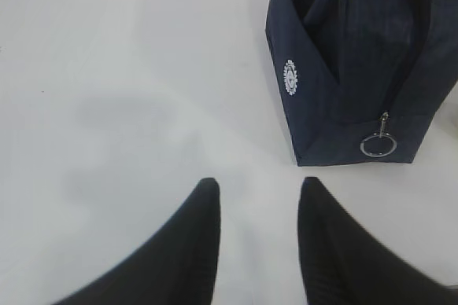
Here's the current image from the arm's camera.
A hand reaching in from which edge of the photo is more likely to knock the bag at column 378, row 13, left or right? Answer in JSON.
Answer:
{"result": "right"}
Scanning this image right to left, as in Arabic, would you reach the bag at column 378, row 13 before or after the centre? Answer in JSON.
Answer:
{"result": "before"}
